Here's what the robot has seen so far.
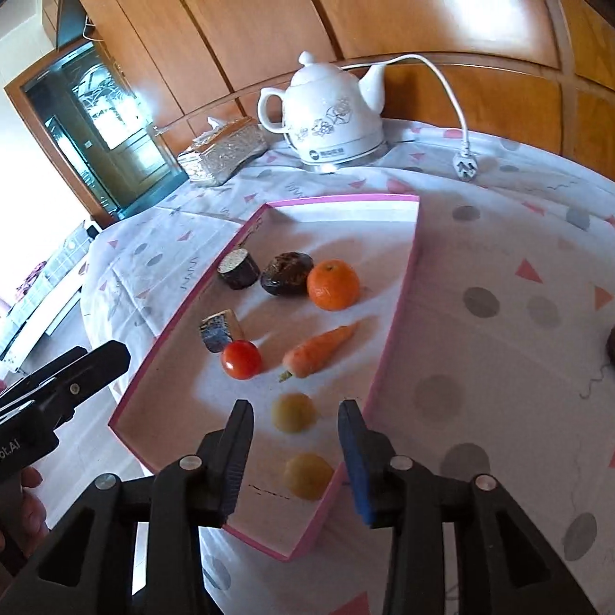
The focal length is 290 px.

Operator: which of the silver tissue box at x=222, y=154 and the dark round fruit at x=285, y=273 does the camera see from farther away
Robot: The silver tissue box
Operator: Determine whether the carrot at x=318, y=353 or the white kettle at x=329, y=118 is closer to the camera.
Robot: The carrot
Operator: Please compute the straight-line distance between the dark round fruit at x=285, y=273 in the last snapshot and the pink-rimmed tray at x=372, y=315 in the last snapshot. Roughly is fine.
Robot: 3 in
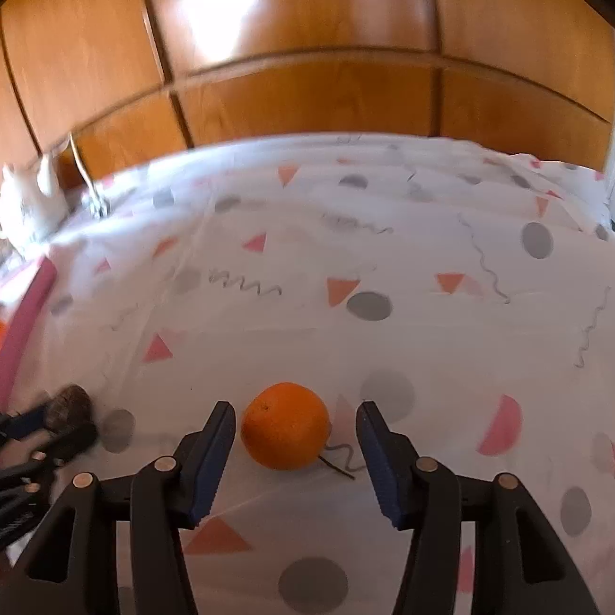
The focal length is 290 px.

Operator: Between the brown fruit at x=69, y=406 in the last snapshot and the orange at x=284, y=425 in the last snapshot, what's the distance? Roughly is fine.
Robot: 6 in
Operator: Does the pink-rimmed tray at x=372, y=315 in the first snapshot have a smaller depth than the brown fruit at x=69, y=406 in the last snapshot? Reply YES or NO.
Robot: NO
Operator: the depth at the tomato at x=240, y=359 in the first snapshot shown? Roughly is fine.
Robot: 8 in
